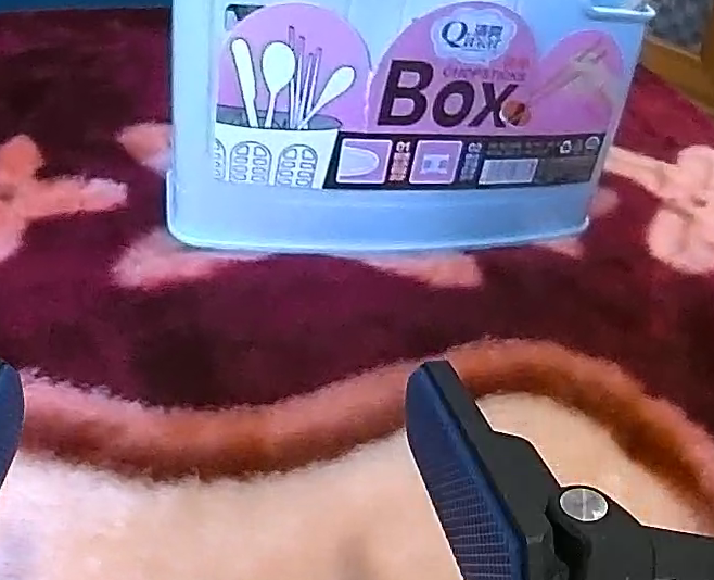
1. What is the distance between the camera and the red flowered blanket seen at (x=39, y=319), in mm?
approximately 194 mm
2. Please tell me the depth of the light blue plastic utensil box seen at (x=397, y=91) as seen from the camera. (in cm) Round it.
approximately 22 cm
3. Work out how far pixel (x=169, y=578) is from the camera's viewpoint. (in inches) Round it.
approximately 6 in
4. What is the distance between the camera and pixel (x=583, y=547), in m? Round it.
approximately 0.08 m
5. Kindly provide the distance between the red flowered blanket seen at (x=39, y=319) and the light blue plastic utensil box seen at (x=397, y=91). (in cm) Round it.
approximately 14 cm
